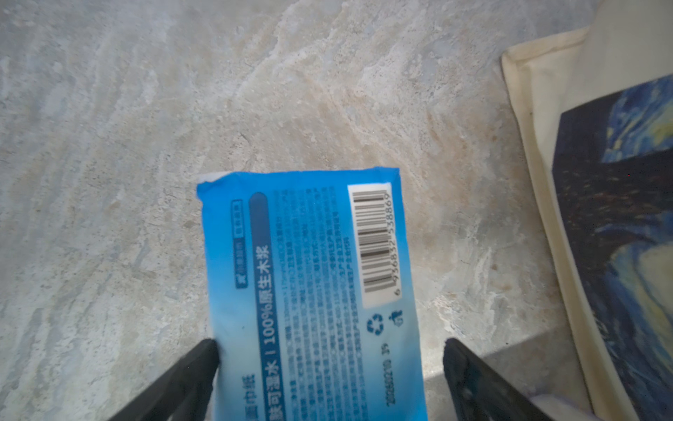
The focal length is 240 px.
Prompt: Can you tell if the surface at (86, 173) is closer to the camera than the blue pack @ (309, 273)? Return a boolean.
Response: False

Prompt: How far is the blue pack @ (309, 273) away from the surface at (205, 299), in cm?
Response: As the crow flies, the blue pack @ (309, 273) to the surface at (205, 299) is 10.0 centimeters.

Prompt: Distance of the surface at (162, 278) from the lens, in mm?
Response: The camera is separated from the surface at (162, 278) by 149 millimeters.

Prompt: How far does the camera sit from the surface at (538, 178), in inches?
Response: The distance from the camera to the surface at (538, 178) is 7.1 inches.

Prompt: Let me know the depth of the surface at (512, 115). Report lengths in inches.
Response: The surface at (512, 115) lies at roughly 7.3 inches from the camera.

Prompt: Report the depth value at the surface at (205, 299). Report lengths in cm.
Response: From where the picture was taken, the surface at (205, 299) is about 15.1 centimeters away.

